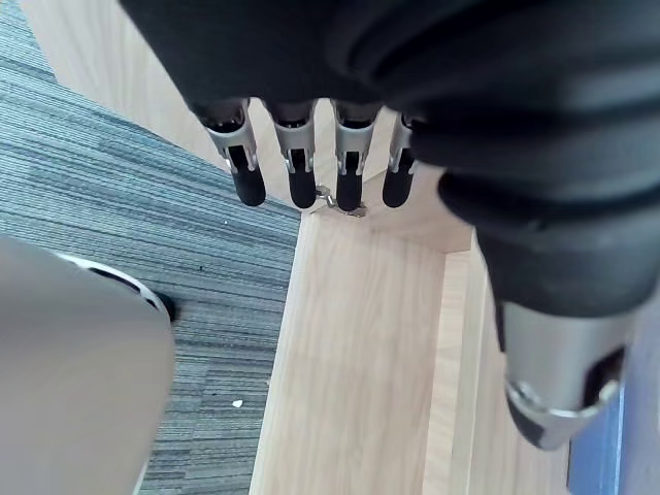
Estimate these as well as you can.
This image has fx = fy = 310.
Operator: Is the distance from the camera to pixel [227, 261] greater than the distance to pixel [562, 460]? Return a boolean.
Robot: True
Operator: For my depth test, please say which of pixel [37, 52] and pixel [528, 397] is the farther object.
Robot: Pixel [37, 52].
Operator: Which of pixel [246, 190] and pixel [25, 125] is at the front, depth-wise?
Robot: Pixel [246, 190].
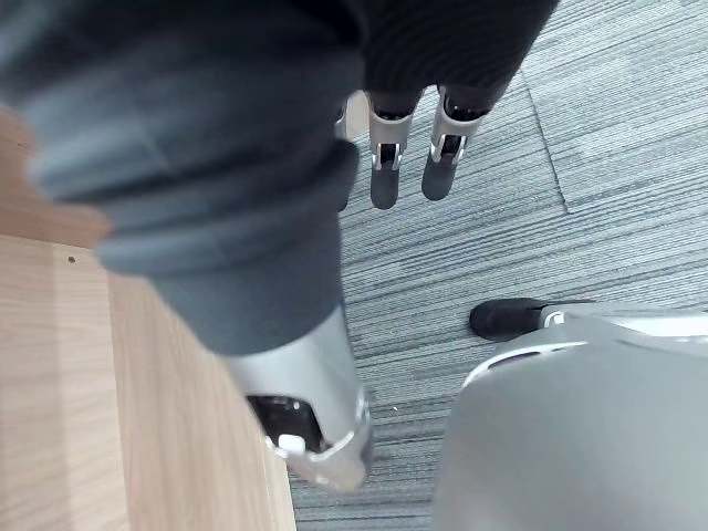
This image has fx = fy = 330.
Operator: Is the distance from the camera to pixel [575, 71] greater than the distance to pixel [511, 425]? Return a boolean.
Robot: True
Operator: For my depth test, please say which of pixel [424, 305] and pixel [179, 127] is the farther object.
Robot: Pixel [424, 305].
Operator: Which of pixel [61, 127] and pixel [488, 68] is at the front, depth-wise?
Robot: Pixel [61, 127].
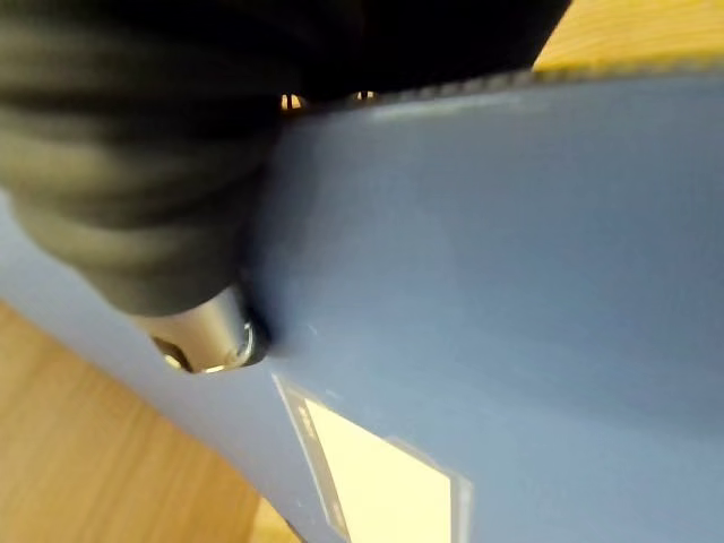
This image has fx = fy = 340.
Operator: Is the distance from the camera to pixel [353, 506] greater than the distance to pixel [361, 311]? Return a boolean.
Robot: True
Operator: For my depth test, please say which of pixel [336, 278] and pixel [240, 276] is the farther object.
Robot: Pixel [240, 276].
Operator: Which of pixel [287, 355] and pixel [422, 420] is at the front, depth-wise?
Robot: Pixel [422, 420].
